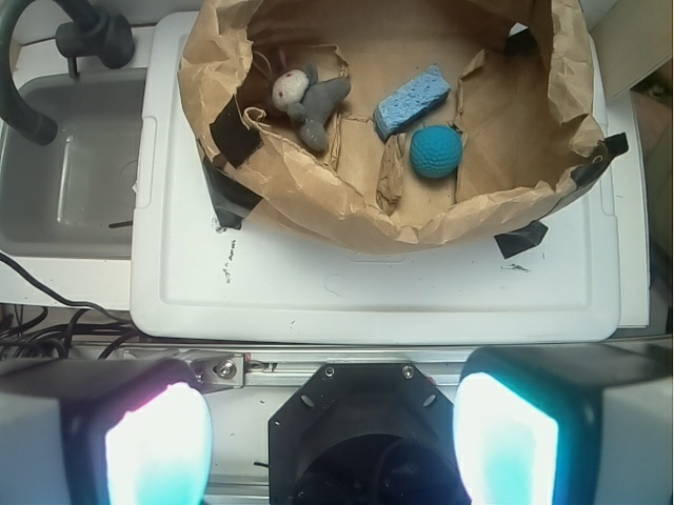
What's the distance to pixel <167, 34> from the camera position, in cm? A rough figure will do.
About 32 centimeters
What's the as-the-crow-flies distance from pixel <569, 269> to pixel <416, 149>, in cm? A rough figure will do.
About 17 centimeters
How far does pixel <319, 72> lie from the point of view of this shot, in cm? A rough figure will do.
About 30 centimeters
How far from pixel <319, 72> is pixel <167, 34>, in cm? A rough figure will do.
About 16 centimeters
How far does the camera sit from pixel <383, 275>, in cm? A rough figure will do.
About 29 centimeters
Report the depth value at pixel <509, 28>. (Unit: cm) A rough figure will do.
About 28 centimeters
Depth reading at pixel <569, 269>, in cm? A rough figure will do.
About 28 centimeters
